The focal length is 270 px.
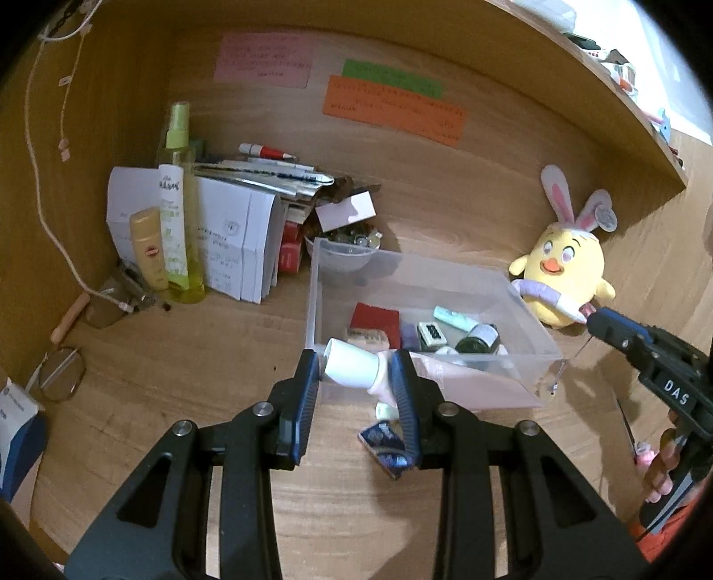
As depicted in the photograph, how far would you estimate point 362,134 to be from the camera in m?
0.35

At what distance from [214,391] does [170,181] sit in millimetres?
195

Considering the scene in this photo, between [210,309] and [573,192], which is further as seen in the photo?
[573,192]

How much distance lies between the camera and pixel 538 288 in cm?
35.7

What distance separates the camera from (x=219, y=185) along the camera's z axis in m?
0.23

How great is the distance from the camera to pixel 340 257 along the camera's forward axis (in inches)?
12.20

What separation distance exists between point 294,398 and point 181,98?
459mm

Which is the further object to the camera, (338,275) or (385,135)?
(385,135)

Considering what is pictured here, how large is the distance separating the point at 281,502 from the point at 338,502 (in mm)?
41

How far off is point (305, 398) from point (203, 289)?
26.7 centimetres

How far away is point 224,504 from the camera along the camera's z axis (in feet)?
0.13

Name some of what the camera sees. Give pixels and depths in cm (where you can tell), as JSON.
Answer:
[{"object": "orange-red sleeve", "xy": [657, 546]}, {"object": "clear bin", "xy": [525, 315]}, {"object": "pink tube", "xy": [463, 386], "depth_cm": 13.4}]

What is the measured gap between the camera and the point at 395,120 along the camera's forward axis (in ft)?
1.10

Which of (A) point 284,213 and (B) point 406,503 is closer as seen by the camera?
(B) point 406,503

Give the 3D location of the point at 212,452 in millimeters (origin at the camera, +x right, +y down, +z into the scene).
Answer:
(-42, 48, 61)

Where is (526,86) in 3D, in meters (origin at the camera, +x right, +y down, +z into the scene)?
(0.245, -0.292, 0.257)

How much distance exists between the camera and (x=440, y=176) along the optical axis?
385 mm

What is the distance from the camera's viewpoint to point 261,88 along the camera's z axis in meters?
0.30
